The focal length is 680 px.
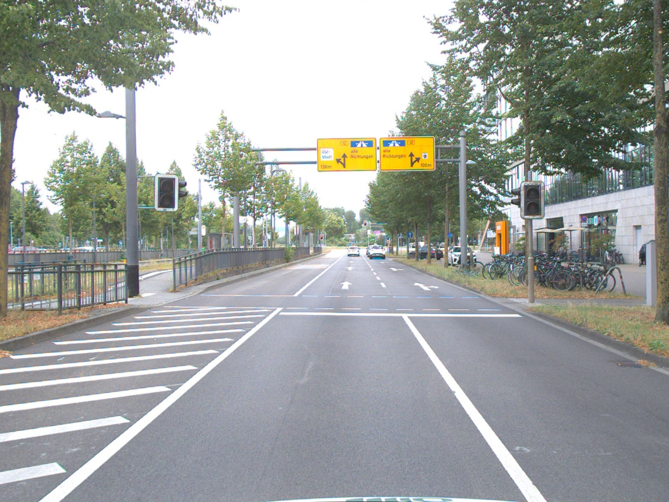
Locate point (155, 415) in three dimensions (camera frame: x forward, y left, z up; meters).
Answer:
(6.25, 1.63, -1.43)

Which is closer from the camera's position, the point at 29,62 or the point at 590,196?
the point at 29,62

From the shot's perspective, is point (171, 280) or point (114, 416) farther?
point (171, 280)

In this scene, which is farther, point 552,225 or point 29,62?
point 552,225

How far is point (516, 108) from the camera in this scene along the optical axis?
21.0m

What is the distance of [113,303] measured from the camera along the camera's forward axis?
17.2 meters

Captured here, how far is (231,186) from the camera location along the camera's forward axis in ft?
106

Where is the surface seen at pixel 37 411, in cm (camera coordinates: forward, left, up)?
(627, 270, -139)

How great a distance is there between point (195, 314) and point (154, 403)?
8308 mm

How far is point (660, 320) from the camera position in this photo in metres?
11.7

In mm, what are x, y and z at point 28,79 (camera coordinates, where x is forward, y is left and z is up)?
(9681, 4299, 2298)

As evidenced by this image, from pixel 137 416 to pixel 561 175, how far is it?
65.7ft

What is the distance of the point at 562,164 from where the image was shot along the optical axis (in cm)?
2227

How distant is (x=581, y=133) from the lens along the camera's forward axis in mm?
22695

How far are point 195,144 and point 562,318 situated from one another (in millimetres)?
22570

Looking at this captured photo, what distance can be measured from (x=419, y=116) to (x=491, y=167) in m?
5.43

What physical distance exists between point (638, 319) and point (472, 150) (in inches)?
1113

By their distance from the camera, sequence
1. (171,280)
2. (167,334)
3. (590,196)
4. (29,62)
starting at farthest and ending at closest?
(590,196), (171,280), (167,334), (29,62)

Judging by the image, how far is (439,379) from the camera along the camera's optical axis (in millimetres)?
7979

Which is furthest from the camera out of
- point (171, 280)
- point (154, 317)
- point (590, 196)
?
point (590, 196)

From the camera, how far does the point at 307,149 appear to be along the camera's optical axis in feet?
120

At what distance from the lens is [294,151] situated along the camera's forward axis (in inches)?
1448

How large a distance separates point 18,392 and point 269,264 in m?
35.7
